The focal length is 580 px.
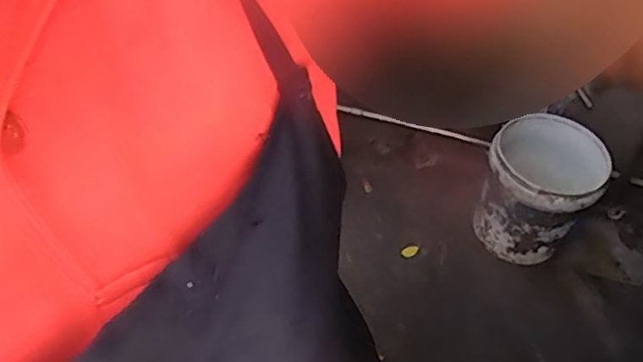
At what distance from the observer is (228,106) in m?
0.21

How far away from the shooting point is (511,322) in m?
1.57

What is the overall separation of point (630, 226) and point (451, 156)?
0.56m

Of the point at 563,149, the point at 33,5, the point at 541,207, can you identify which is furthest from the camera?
the point at 563,149

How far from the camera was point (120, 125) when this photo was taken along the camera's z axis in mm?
189

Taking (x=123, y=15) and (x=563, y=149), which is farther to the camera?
(x=563, y=149)

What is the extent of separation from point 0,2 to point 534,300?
5.415ft

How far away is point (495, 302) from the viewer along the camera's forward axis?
1.61 metres

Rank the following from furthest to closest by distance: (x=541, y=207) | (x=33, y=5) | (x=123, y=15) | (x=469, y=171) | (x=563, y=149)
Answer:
1. (x=469, y=171)
2. (x=563, y=149)
3. (x=541, y=207)
4. (x=123, y=15)
5. (x=33, y=5)

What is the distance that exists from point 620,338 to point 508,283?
31.3cm

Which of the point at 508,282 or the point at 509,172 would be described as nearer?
the point at 509,172

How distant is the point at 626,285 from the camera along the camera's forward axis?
1635 millimetres

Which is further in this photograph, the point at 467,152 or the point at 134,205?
the point at 467,152

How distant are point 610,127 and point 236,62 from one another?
1.59 m

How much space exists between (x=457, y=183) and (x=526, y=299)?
411mm

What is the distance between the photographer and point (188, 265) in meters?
0.19

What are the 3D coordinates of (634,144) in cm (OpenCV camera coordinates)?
(86.6, -10.2, 160.3)

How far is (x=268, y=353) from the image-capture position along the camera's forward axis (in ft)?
0.85

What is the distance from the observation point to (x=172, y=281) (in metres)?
0.18

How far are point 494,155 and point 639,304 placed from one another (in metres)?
0.59

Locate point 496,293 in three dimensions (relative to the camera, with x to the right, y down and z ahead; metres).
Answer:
(0.492, 0.315, 1.629)

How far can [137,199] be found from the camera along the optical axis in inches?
7.76

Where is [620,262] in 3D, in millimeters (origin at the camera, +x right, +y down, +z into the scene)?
(865, 236, 1675)
